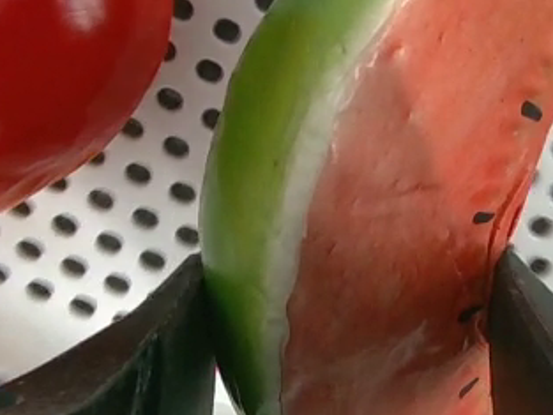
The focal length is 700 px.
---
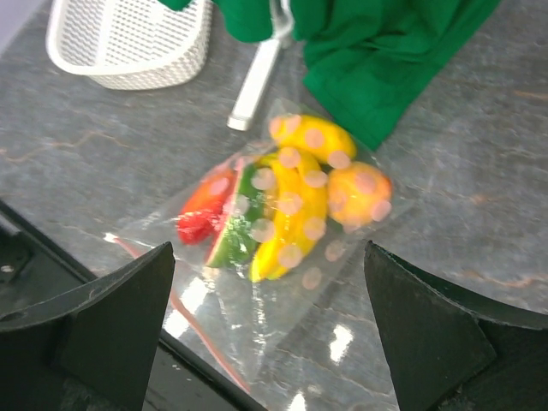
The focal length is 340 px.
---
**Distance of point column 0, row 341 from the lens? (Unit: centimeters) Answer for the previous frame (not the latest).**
approx. 19.1 centimetres

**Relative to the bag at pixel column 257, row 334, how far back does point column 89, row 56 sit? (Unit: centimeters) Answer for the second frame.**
approx. 16.2 centimetres

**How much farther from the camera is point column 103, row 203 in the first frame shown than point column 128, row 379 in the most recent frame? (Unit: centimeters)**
8.3 centimetres

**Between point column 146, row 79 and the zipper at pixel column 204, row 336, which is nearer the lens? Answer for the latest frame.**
the zipper at pixel column 204, row 336

